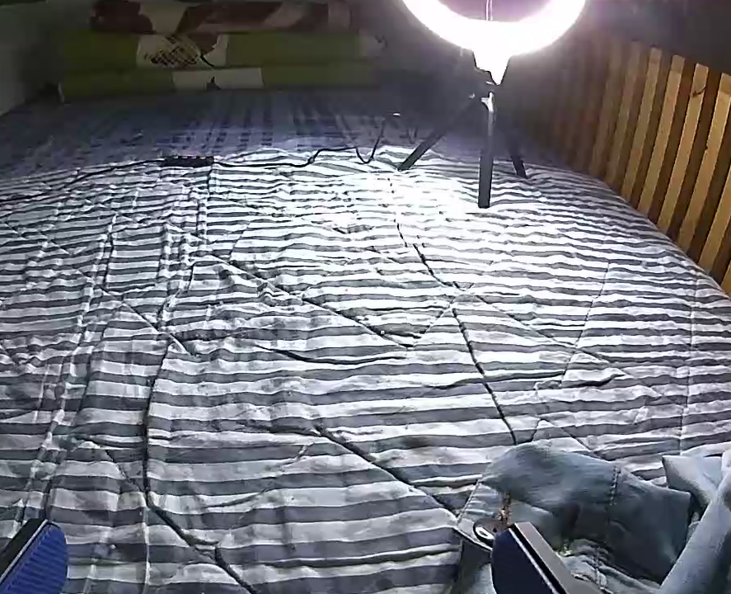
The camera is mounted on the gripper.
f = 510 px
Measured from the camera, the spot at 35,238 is 49 centimetres away.
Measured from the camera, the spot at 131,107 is 112 centimetres away.
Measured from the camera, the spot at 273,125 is 92 centimetres away.
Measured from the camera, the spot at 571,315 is 44 centimetres away.
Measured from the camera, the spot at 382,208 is 59 centimetres away.
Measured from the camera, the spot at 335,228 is 53 centimetres away.
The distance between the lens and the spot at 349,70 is 132 centimetres.
